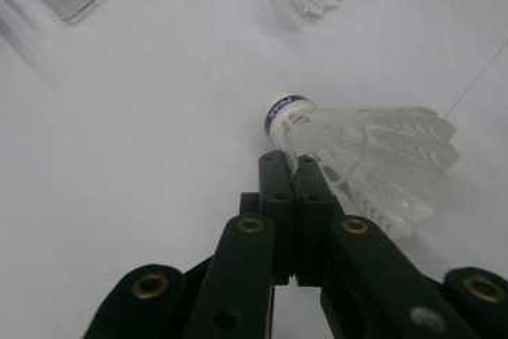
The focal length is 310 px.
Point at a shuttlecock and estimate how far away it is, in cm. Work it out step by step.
Position in the image: (364, 154)
Edge pixels: (291, 93), (442, 194)
Size in the image = √((442 − 291)² + (194 − 93)²) = 182 px
Real size ≈ 7.9 cm
Depth = focal length × real size / size in the image = 310 × 7.9 / 182 = 13.5 cm
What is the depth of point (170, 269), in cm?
6.1
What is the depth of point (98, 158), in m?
0.177
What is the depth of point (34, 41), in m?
0.231
